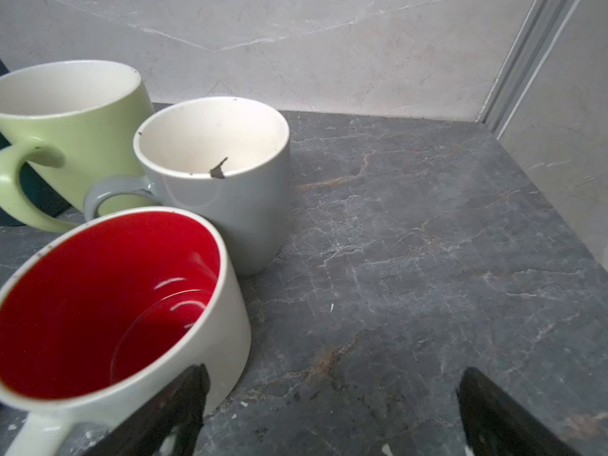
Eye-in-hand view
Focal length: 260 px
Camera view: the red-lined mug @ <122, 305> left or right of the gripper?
That's left.
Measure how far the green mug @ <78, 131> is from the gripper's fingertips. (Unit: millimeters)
approx 186 millimeters
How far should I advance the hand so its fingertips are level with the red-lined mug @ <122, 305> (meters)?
Roughly 0.061 meters.
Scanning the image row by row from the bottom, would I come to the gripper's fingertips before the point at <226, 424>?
No.
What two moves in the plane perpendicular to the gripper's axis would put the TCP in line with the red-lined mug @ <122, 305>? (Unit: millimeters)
It's 125 millimeters to the left and 22 millimeters down.
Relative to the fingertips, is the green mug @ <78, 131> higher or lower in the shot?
In the shot, the green mug @ <78, 131> appears higher than the fingertips.
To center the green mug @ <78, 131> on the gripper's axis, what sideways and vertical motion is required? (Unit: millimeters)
To line the gripper up with the green mug @ <78, 131> in its own frame, it should move 144 millimeters to the left and 68 millimeters up.
